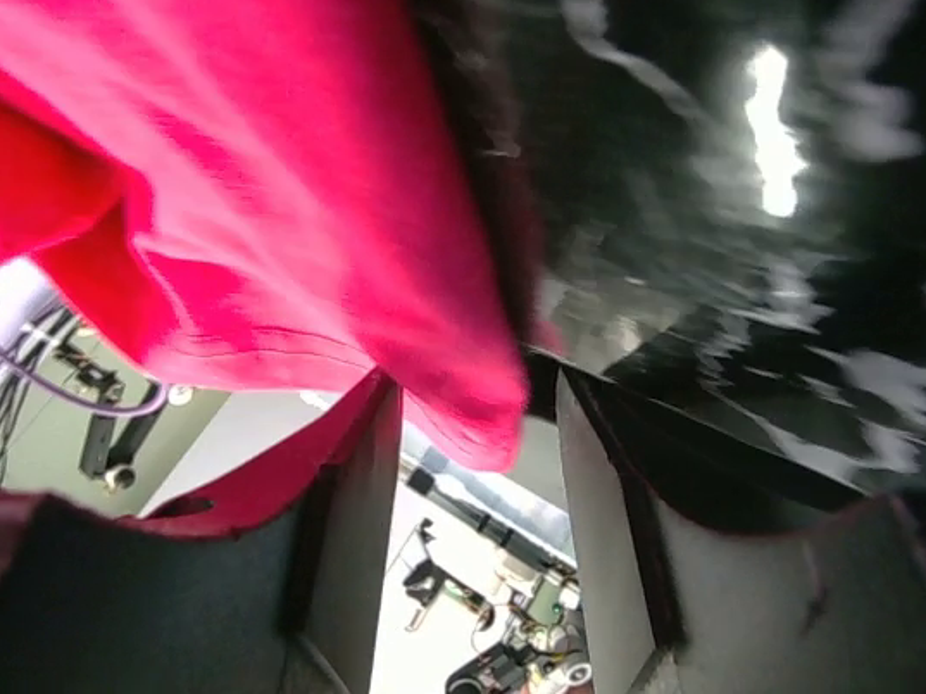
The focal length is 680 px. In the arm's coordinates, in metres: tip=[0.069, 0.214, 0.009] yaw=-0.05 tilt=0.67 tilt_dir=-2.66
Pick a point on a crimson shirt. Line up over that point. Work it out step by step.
Crimson shirt: pixel (187, 90)
Going straight down, the gripper lands at: (478, 375)
Error right in the image: about -0.033 m
Error up in the image: about 0.082 m
Image right, in the arm's axes = (cos(yaw), sin(yaw)) = (cos(-0.05), sin(-0.05)) = (0.999, -0.050)
Image up, in the arm's axes = (-sin(yaw), cos(yaw)) = (0.050, 0.999)
Move = error right * image right + error up * image up = -0.033 * (0.999, -0.050) + 0.082 * (0.050, 0.999) = (-0.029, 0.084) m
New position = tip + move = (0.069, 0.214) + (-0.029, 0.084) = (0.040, 0.298) m
Length of the move = sqrt((-0.029)^2 + 0.084^2) = 0.089 m
Lined up before moving (within 0.02 m)? 0.089 >= 0.02, so no
